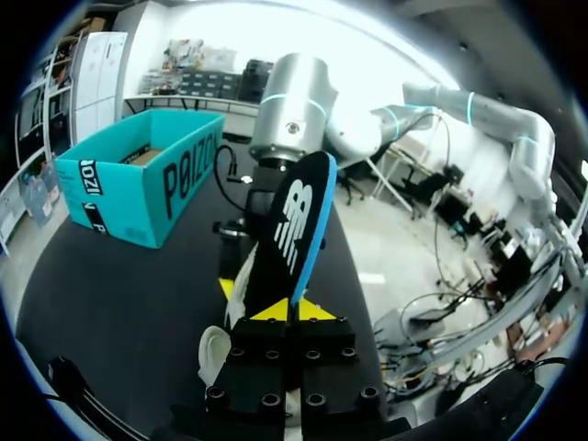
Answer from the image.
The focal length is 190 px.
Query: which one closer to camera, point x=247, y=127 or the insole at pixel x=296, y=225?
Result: The insole at pixel x=296, y=225.
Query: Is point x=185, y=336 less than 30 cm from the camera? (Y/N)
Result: Y.
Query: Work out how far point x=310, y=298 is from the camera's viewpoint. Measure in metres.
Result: 0.31 m.
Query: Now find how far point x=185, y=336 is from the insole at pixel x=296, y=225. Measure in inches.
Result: 9 in.
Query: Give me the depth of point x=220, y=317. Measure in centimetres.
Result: 24 cm.
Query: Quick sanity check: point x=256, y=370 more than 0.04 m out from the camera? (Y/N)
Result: Y.
